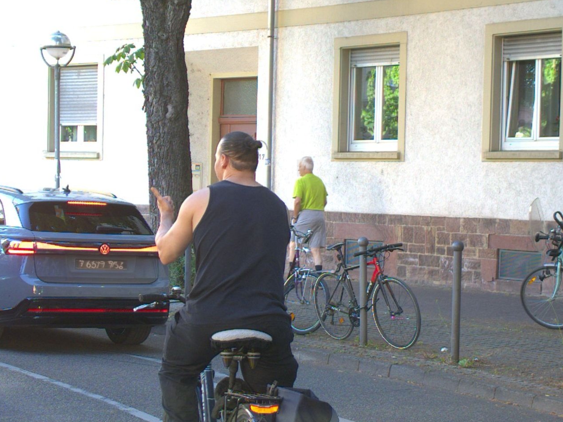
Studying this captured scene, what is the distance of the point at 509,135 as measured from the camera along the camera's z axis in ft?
66.8

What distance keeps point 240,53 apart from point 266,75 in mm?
607

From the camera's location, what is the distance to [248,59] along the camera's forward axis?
24.6 metres

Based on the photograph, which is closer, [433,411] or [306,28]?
[433,411]

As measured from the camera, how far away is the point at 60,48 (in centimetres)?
2351

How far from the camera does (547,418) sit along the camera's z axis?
10.8 meters

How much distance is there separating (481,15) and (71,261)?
8800 mm

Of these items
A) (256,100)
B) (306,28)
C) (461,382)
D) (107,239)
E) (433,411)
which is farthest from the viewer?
(256,100)

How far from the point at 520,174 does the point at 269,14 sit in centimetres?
572

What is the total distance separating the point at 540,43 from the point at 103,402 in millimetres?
10970

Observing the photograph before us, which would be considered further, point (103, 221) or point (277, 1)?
point (277, 1)

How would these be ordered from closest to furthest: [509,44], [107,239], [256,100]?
[107,239] < [509,44] < [256,100]

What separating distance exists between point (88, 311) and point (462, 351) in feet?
11.1

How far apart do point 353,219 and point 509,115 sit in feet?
10.6

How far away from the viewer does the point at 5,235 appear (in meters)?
14.0

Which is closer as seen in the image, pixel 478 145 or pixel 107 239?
pixel 107 239

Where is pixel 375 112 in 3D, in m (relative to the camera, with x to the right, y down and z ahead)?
(1.40, -1.47, 22.91)

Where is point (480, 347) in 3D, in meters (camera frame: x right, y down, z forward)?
(1.86, 1.27, 14.35)

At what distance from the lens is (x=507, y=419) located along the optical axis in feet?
34.9

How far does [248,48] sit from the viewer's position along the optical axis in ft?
79.7

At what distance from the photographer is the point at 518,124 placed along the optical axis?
2039 cm

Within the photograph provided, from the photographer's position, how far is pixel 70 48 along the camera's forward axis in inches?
923

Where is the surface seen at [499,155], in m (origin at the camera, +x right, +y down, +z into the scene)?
(2.89, -0.73, 20.31)
